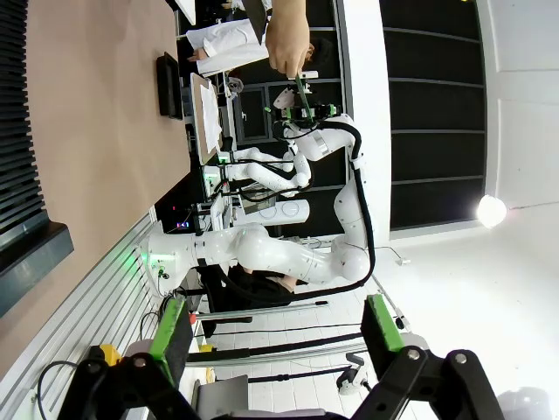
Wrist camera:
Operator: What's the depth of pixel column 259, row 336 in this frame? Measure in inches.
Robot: 139.2 inches
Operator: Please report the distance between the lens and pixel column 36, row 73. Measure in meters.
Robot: 0.264 meters
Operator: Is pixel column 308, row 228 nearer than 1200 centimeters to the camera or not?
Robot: yep
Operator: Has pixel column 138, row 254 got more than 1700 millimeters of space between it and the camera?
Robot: nope
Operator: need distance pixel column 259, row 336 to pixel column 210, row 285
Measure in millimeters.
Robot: 1260 millimeters
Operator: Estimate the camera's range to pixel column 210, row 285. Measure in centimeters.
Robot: 265.2 centimeters
